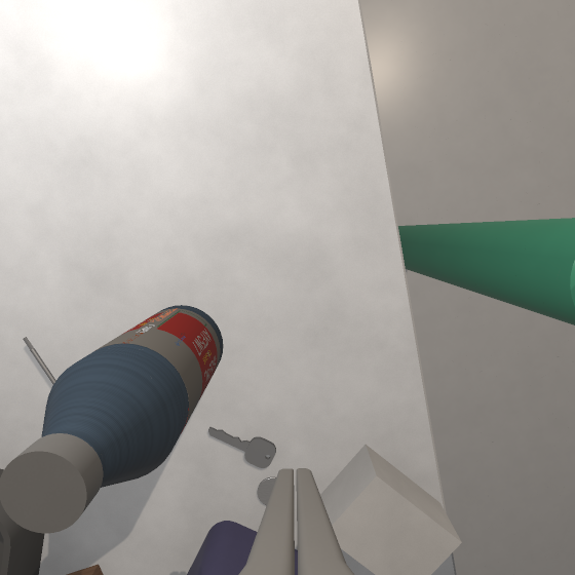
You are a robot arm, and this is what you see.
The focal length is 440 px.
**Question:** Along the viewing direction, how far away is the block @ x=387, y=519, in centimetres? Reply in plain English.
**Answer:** Seen from the camera, the block @ x=387, y=519 lies at a depth of 30.6 centimetres.

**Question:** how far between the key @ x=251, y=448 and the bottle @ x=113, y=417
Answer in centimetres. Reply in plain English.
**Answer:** As the crow flies, the key @ x=251, y=448 to the bottle @ x=113, y=417 is 18.9 centimetres.

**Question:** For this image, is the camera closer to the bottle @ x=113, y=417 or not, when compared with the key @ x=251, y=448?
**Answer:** Yep.

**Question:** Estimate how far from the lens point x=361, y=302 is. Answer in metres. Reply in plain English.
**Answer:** From the lens, point x=361, y=302 is about 0.333 metres away.

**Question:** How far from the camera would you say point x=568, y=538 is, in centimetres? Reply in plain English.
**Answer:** Looking through the camera, point x=568, y=538 is about 112.5 centimetres away.

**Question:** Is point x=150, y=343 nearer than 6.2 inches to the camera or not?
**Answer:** Nope.

